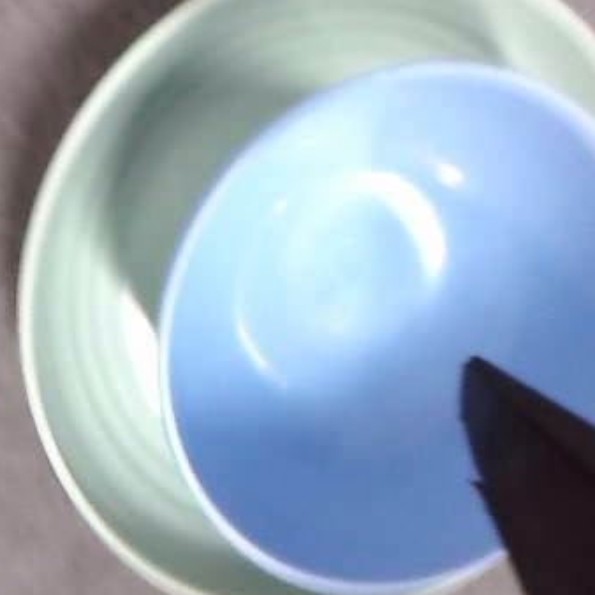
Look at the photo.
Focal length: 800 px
Operator: How far forward until the jaws are level with the plate @ (115, 245)? (Unit: cm)
Robot: 11.1 cm
Operator: How far in the gripper's pointing direction does the bowl @ (405, 315) lie beyond the fingertips? (Unit: cm)
Robot: 12.1 cm
Operator: is the bowl @ (405, 315) left of the jaws
Robot: no
Operator: how much do we shift the wrist sideways to center the fingers on the plate @ (115, 245)
(Unit: cm)
Robot: 3.1 cm to the left
